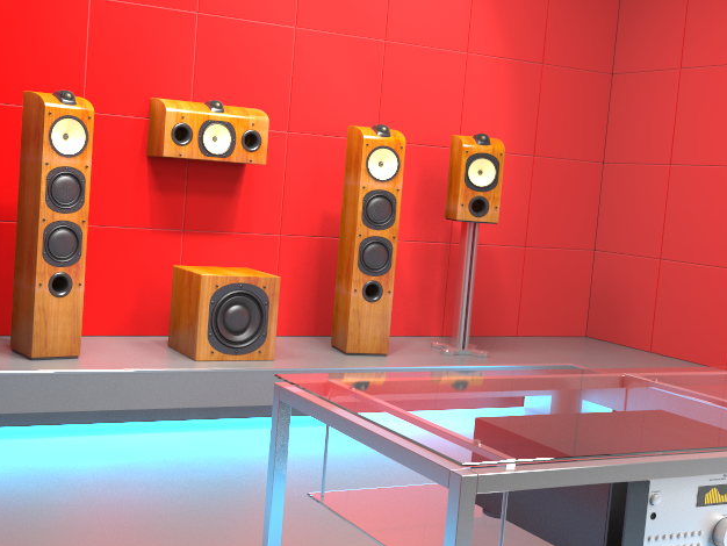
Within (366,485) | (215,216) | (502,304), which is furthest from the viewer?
(502,304)

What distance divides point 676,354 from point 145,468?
3092 millimetres

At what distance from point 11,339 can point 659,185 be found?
3437 mm

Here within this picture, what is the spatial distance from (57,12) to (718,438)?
3.62m

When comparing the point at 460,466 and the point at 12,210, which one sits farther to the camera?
the point at 12,210

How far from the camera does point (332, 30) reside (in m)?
5.02

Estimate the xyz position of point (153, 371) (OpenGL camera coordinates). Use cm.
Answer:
(-81, -38, -393)

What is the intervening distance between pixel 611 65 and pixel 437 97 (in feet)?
3.88

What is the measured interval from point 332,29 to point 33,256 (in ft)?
6.37

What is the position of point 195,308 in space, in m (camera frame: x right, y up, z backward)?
(-0.69, -0.15, -4.21)

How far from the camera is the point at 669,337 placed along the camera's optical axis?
217 inches

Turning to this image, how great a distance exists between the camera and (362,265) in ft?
15.3

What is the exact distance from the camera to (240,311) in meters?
4.28

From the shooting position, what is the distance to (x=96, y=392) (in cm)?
382

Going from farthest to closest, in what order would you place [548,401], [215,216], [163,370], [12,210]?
[215,216] → [12,210] → [163,370] → [548,401]

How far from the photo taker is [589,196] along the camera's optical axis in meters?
5.94

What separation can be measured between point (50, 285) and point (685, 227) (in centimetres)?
326

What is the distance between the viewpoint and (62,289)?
398cm

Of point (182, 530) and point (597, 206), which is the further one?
point (597, 206)

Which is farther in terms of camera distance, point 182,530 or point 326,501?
point 182,530

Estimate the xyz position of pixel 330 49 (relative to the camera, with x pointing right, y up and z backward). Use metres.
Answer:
(-0.16, 1.09, -5.03)

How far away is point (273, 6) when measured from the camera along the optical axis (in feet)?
15.9

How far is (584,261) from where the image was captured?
5.98 meters
